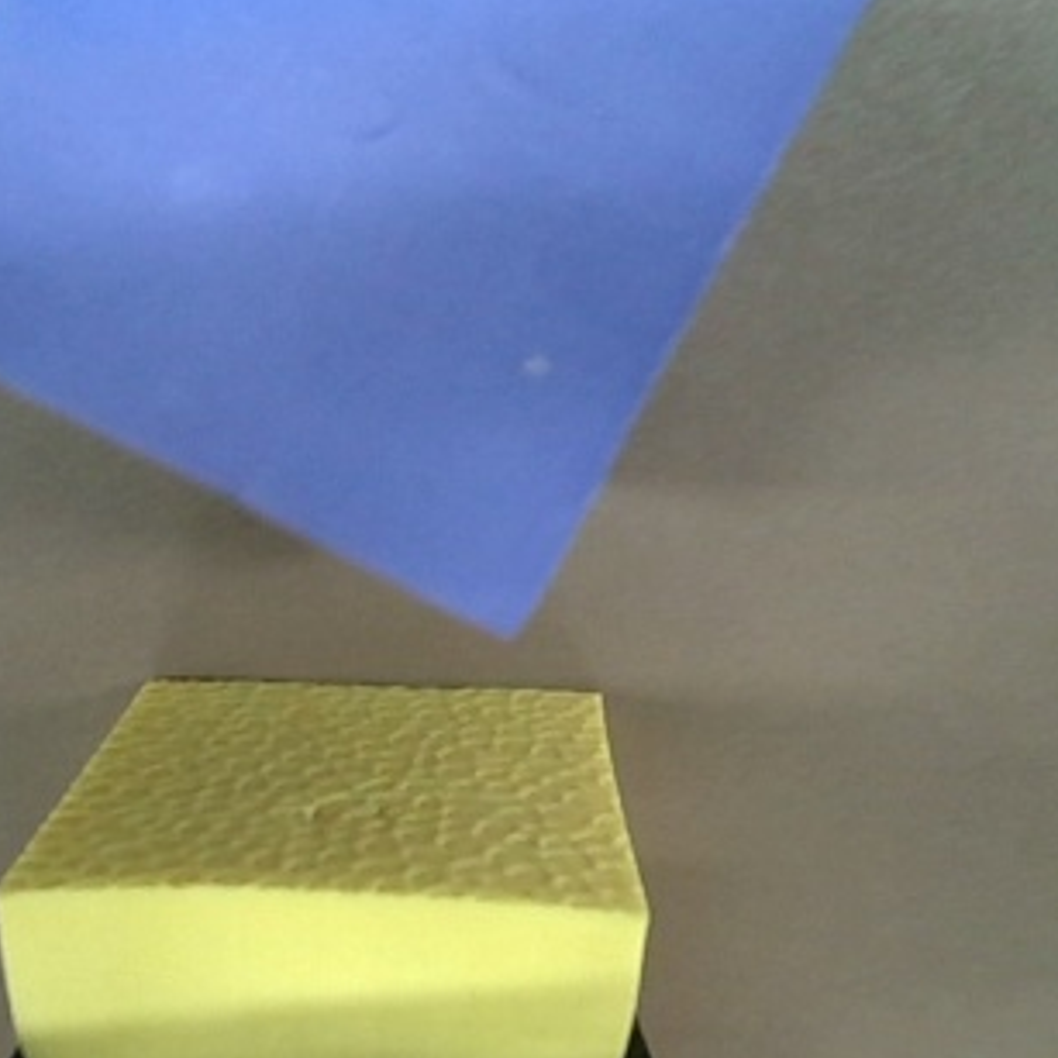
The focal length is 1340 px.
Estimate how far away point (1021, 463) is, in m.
0.16
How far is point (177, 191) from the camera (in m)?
0.10
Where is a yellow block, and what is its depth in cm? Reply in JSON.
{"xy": [325, 925], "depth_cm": 11.4}
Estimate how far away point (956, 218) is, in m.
0.16
